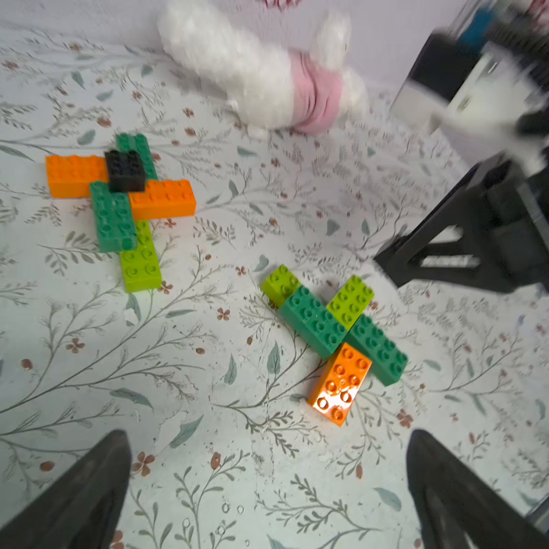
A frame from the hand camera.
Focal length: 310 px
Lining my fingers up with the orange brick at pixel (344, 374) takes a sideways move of 67 millimetres right.
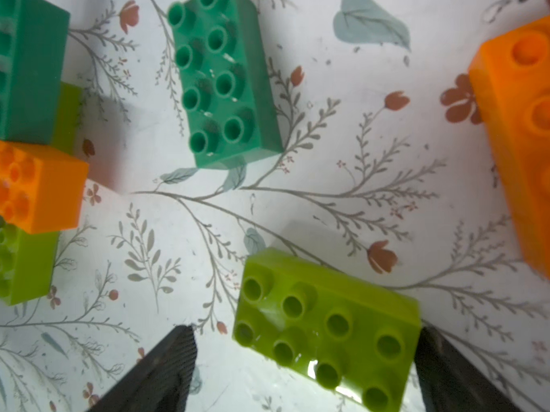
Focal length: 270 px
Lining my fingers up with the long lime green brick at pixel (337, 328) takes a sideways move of 10 millimetres right.
